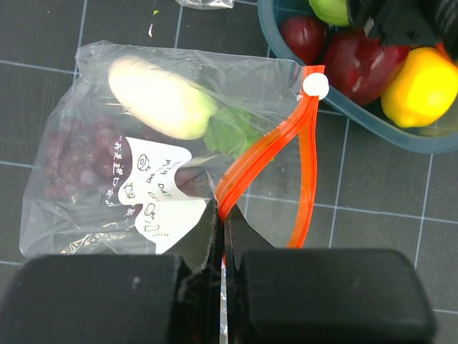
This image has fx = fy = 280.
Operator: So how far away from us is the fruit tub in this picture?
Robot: The camera is 25.5 cm from the fruit tub.
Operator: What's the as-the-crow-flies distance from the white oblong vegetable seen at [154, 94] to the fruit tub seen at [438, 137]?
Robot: Just about 27.4 cm.
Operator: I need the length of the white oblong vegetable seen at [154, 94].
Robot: Around 12.0 cm, longest side.
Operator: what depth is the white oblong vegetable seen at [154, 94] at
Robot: Maybe 28.8 cm.
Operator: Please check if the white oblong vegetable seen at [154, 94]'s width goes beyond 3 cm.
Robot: Yep
